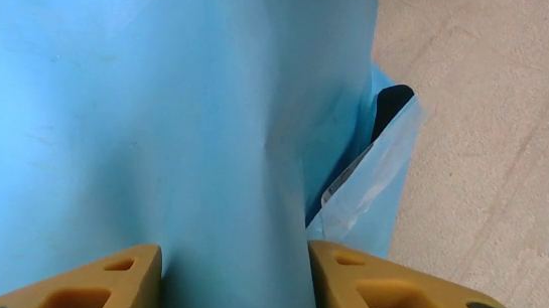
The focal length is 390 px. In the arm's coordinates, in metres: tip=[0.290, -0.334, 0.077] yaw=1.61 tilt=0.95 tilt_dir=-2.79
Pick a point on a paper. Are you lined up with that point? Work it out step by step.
Paper: at (162, 79)
Where the gripper would land if lowered straight down: (233, 260)
Gap right in the image: about -0.015 m
Gap up in the image: about 0.047 m
Image right, in the arm's axes = (cos(yaw), sin(yaw)) = (cos(1.61), sin(1.61)) = (-0.039, 0.999)
Image up, in the arm's axes = (-sin(yaw), cos(yaw)) = (-0.999, -0.039)
Move = gap right * image right + gap up * image up = -0.015 * (-0.039, 0.999) + 0.047 * (-0.999, -0.039) = (-0.046, -0.017) m
Target = tip + move = (0.290, -0.334) + (-0.046, -0.017) = (0.244, -0.351) m
Distance to move = sqrt((-0.046)^2 + (-0.017)^2) = 0.049 m
Lined up (within 0.02 m)? 0.049 >= 0.02, so no
